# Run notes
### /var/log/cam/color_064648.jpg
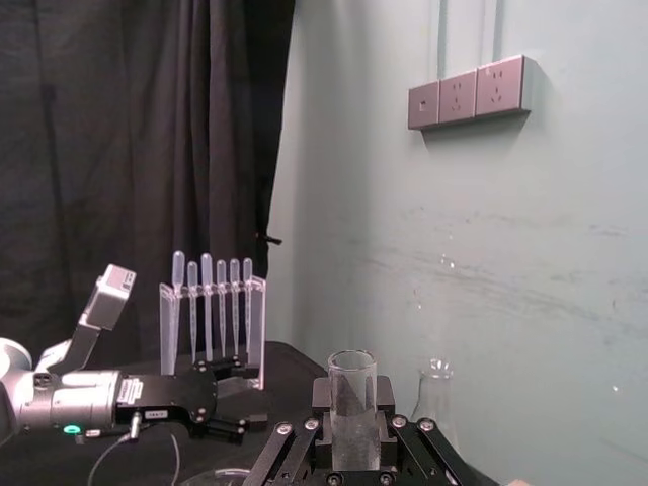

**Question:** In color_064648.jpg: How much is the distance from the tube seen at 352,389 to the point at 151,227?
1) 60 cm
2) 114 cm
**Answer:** 2) 114 cm

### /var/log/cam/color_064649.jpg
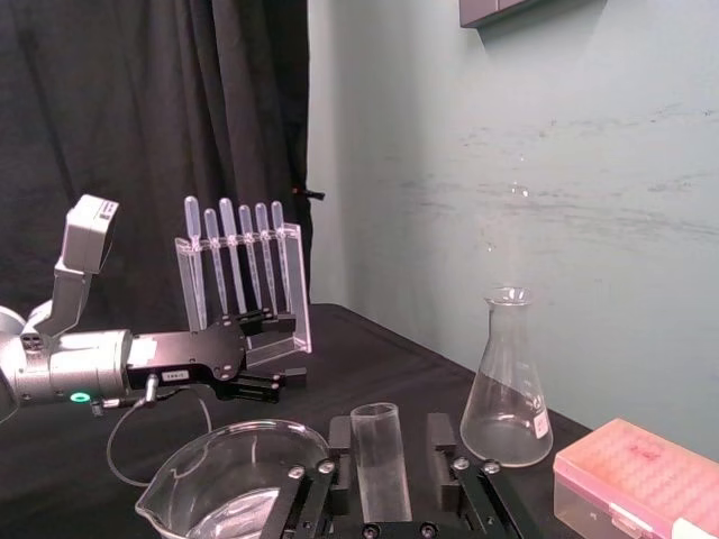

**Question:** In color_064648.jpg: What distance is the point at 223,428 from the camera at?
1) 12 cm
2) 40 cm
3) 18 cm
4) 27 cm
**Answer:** 2) 40 cm

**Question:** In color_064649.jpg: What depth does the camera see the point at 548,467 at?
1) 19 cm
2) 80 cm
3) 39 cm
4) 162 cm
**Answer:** 3) 39 cm

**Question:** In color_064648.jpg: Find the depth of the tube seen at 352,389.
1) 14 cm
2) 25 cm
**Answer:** 1) 14 cm

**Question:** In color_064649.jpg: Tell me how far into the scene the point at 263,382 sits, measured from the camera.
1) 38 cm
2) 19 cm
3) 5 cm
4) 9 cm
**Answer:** 1) 38 cm

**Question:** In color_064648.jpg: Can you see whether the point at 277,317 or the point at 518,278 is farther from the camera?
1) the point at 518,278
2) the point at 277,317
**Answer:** 2) the point at 277,317

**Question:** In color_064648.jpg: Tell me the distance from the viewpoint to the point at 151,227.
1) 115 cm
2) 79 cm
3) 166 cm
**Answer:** 1) 115 cm

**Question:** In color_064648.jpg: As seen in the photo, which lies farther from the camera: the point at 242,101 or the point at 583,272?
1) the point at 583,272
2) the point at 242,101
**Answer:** 2) the point at 242,101

